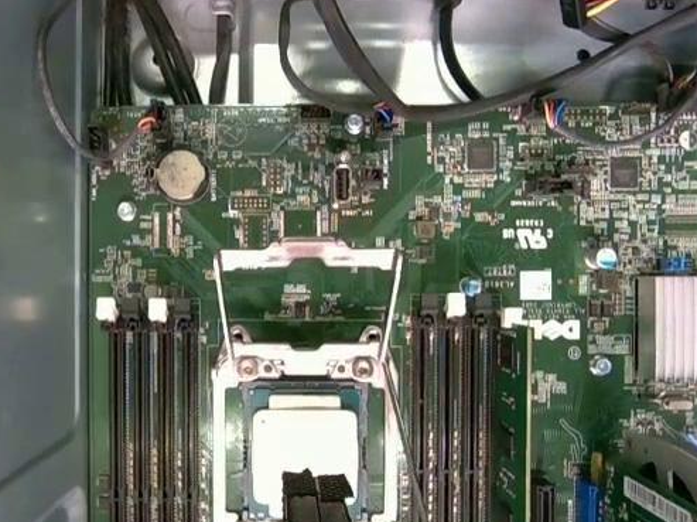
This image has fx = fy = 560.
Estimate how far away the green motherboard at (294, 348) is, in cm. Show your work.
True size ≈ 22.7 cm
Opposite edges: (90, 346), (640, 353)
Size in pixels = sqrt((640 - 90)^2 + (353 - 346)^2) = 550 px
Depth = focal length * true size / size in pixels = 560 * 22.7 / 550 = 23.1 cm
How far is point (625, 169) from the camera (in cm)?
22.6
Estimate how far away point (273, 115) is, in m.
0.23
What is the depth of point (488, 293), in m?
0.21
